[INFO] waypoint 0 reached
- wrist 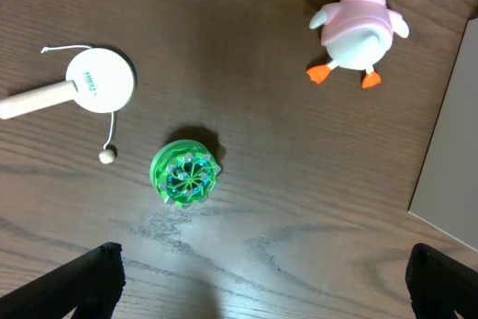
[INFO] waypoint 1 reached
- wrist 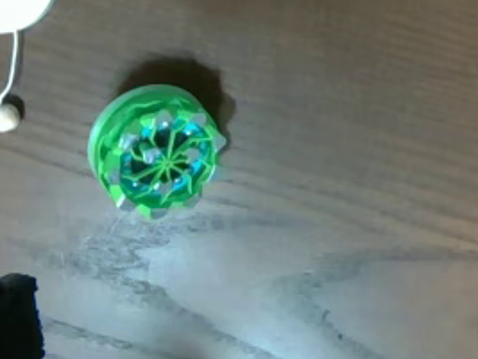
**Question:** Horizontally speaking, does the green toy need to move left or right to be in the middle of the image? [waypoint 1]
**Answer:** right

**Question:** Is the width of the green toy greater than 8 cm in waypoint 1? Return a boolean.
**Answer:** False

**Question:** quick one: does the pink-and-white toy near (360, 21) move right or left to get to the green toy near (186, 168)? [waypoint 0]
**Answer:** left

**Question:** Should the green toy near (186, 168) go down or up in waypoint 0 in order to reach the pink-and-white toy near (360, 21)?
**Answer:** up

